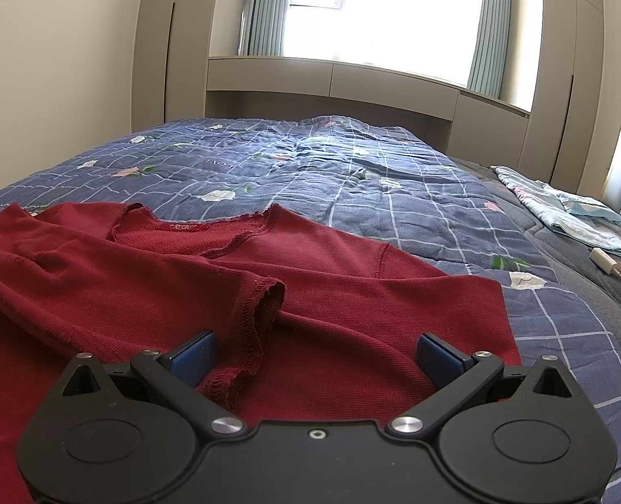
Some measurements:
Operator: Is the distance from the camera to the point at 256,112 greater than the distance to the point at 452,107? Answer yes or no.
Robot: Yes.
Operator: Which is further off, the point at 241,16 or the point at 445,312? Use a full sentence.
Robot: Comparing how far the point at 241,16 and the point at 445,312 are from the camera, the farther is the point at 241,16.
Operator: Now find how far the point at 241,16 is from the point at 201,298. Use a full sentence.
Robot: The straight-line distance between the point at 201,298 and the point at 241,16 is 2.18 meters.
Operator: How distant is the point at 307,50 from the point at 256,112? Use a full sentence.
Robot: The distance of the point at 256,112 from the point at 307,50 is about 0.64 meters.
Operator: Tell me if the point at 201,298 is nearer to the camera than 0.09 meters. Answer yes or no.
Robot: No.
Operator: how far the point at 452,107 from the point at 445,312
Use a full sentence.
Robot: The vector from the point at 452,107 to the point at 445,312 has a length of 1.59 meters.
